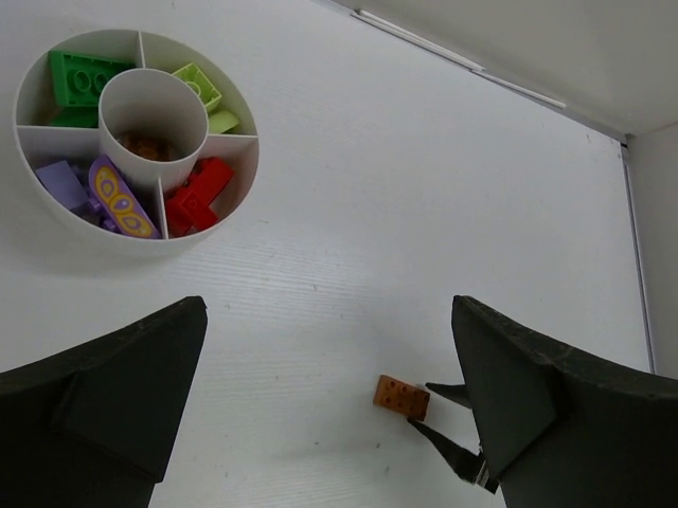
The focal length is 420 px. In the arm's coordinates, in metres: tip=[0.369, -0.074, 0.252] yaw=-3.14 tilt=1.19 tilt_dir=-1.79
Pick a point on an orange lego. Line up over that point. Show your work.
Orange lego: at (396, 396)
Going straight down, the gripper lands at: (198, 338)
Error right in the picture ≈ 0.205 m
Error up in the picture ≈ -0.054 m
Picture right, in the arm's axes = (cos(yaw), sin(yaw)) = (cos(-3.14), sin(-3.14)) = (-1.000, -0.002)
Picture up, in the arm's axes = (-sin(yaw), cos(yaw)) = (0.002, -1.000)
Move = error right · picture right + error up · picture up = 0.205 · (-1.000, -0.002) + (-0.054) · (0.002, -1.000) = (-0.205, 0.054) m
Target = tip + move = (0.369, -0.074) + (-0.205, 0.054) = (0.164, -0.020) m
Distance to move = √((-0.205)² + 0.054²) = 0.212 m
Lined up before the move (within 0.02 m)? 0.212 ≥ 0.02, so no
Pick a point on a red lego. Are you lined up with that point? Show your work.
Red lego: at (186, 209)
Going straight down, the gripper lands at: (198, 338)
Error right in the picture ≈ -0.029 m
Error up in the picture ≈ 0.086 m
Picture right, in the arm's axes = (cos(yaw), sin(yaw)) = (cos(-3.14), sin(-3.14)) = (-1.000, -0.002)
Picture up, in the arm's axes = (-sin(yaw), cos(yaw)) = (0.002, -1.000)
Move = error right · picture right + error up · picture up = -0.029 · (-1.000, -0.002) + 0.086 · (0.002, -1.000) = (0.029, -0.086) m
Target = tip + move = (0.369, -0.074) + (0.029, -0.086) = (0.398, -0.160) m
Distance to move = √(0.029² + (-0.086)²) = 0.091 m
Lined up (within 0.02 m)? 0.091 ≥ 0.02, so no
